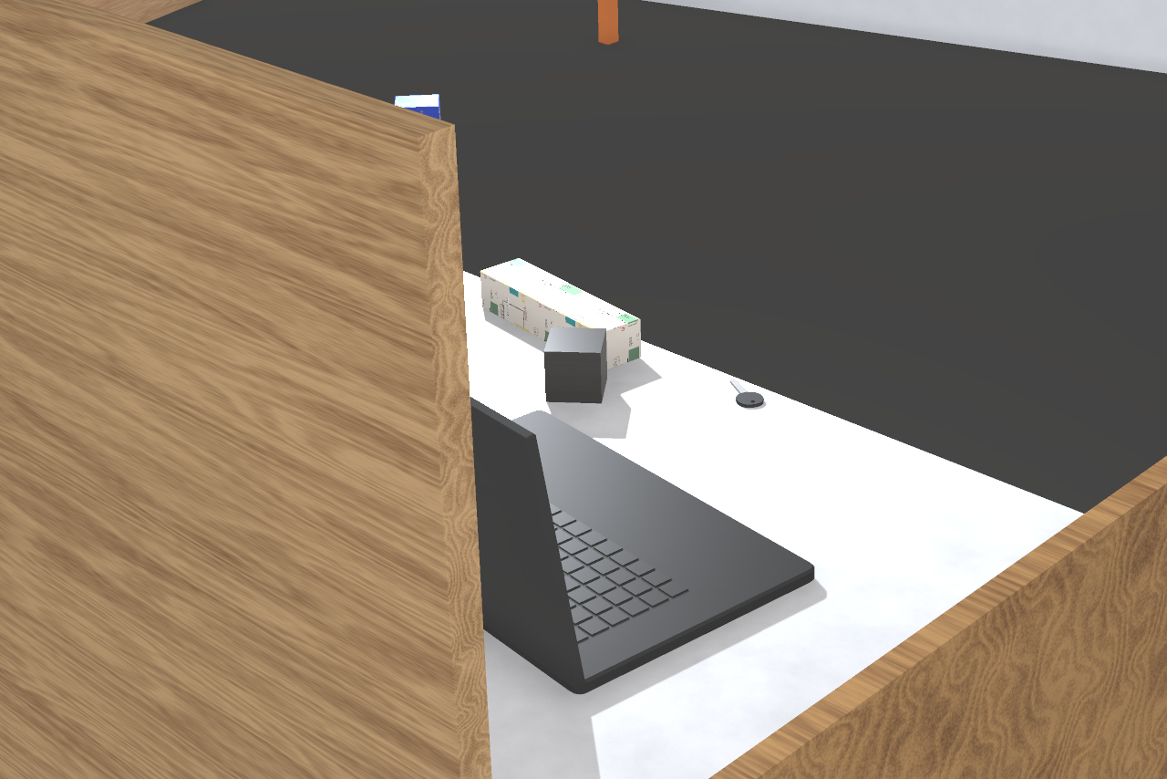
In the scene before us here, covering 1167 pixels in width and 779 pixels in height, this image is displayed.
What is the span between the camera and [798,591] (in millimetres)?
1520

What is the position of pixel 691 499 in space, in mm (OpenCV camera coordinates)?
(86, 88, 1622)

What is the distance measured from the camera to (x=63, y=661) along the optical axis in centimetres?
121.9

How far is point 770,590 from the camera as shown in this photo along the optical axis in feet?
4.929

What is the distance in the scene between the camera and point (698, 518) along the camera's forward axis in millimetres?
1595

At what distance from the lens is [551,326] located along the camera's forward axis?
1.896m

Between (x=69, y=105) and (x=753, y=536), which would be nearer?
(x=69, y=105)

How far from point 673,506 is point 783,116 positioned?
3155 mm

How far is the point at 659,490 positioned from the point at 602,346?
0.199 m

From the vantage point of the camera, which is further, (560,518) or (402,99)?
(402,99)

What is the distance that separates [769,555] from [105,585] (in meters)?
0.575

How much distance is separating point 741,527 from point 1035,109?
10.803ft

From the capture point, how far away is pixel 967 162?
4.368 meters

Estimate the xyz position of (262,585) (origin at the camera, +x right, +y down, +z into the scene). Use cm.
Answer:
(-16.1, 9.8, 101.6)

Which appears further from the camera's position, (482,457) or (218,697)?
(482,457)

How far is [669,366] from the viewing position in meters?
1.861

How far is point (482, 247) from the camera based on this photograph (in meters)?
4.022

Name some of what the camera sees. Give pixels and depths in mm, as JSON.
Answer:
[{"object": "box", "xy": [557, 307], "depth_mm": 1885}, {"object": "block", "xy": [575, 365], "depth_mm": 1784}]
